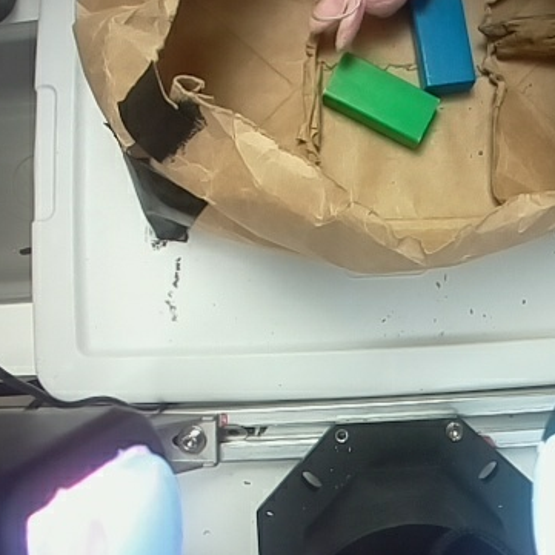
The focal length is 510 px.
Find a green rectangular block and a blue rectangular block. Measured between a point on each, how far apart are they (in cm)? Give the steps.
Green rectangular block: at (380, 99), depth ≈ 28.4 cm
Blue rectangular block: at (442, 36), depth ≈ 28.5 cm
Difference across the image ≈ 5.1 cm
Depth difference = 28.5 - 28.4 = 0.1 cm
Straight-line distance = √(difference across the image² + depth difference²) = √(5.1² + 0.1²) = 5.1 cm
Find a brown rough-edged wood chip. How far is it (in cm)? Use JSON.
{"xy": [541, 36], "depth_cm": 27.7}
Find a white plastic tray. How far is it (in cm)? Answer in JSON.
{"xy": [377, 332], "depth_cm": 28.7}
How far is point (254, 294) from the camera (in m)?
0.292
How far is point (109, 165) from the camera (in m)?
0.301
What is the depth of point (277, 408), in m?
0.286
